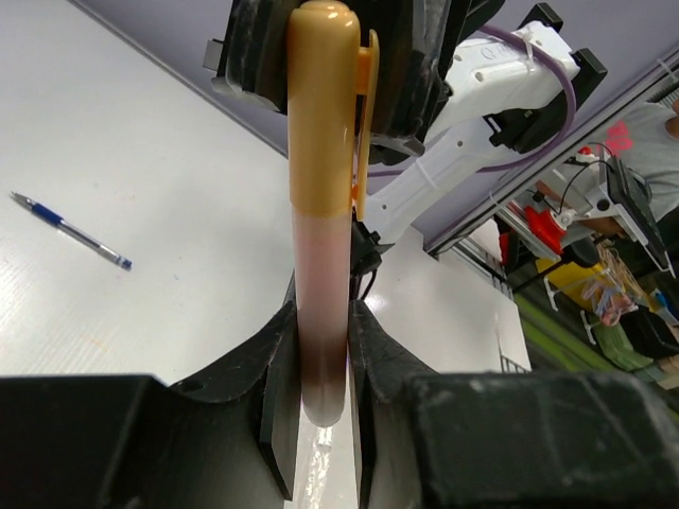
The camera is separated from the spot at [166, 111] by 66.0 cm.
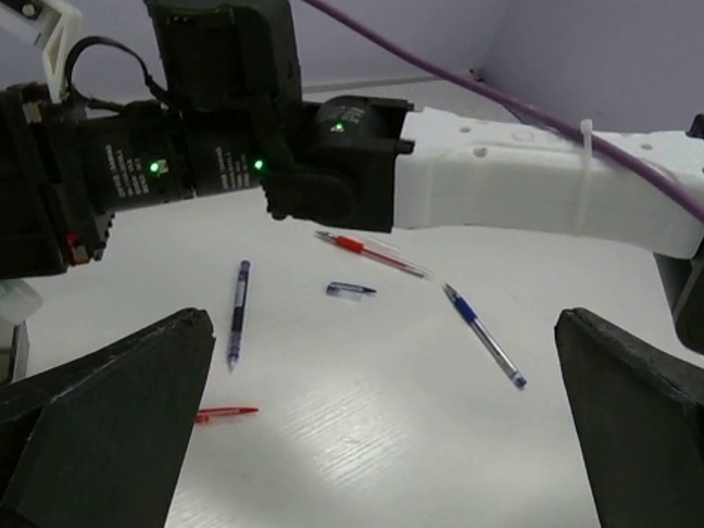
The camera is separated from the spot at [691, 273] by 31.7 cm.
